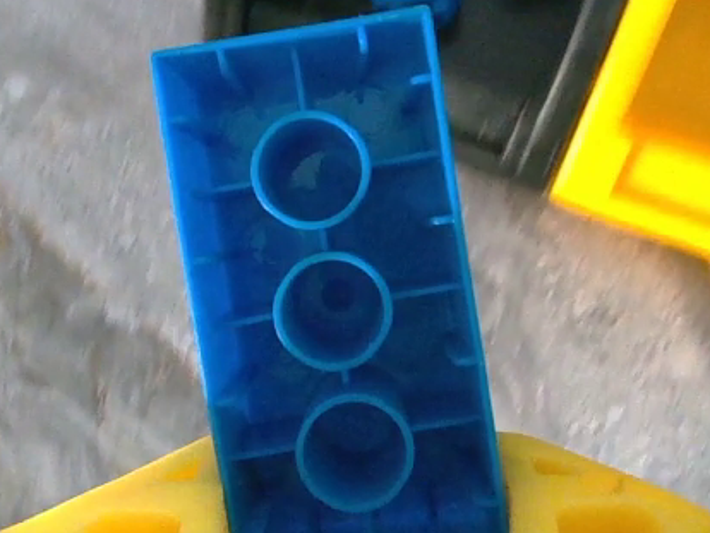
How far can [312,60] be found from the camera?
0.080 meters

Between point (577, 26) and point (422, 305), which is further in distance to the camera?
point (577, 26)

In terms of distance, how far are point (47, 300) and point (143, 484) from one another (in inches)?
7.13

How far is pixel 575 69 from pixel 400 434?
0.130 metres

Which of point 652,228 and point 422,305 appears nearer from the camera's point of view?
point 422,305

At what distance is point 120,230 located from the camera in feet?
0.794

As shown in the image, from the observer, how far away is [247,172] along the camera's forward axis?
8.4 centimetres

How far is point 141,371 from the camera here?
230 mm

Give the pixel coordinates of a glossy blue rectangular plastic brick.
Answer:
(333,307)

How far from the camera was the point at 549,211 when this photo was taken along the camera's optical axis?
227 mm

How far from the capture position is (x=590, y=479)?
78 mm

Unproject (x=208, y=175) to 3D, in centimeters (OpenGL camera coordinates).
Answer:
(-1.8, 1.1, -8.3)

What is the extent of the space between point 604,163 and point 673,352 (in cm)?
7.0

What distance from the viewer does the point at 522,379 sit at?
0.216 m

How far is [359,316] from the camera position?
0.084 meters

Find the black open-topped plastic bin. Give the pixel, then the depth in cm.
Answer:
[539, 101], 18.3 cm

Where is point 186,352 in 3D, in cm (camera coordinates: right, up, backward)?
(-5.7, -2.9, -22.9)

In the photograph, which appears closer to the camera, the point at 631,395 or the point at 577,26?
the point at 577,26

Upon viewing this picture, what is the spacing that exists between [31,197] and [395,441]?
215 millimetres
